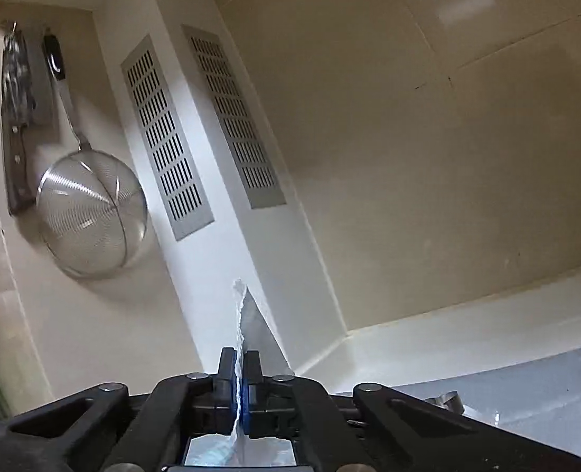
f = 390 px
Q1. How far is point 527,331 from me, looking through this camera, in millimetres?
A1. 399 mm

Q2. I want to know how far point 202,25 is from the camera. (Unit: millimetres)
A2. 549 mm

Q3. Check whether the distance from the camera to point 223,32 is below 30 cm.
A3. no

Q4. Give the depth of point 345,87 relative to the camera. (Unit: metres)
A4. 0.510 m

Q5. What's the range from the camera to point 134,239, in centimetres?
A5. 48.4 cm

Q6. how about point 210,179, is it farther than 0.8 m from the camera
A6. no

